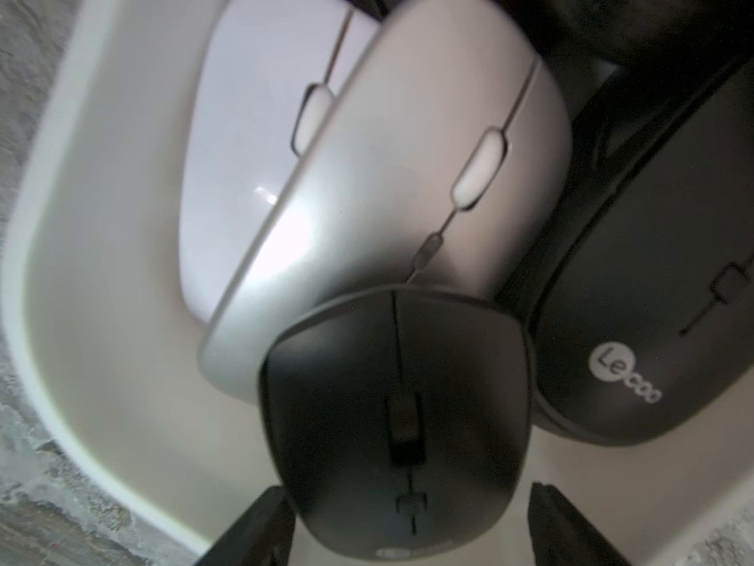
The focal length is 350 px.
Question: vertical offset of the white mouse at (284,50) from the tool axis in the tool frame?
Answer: Up: 4.0 inches

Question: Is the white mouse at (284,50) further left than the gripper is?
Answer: Yes

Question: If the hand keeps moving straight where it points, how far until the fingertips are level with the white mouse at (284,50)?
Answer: ~1.2 inches

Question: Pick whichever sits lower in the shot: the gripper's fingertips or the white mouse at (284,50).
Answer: The gripper's fingertips

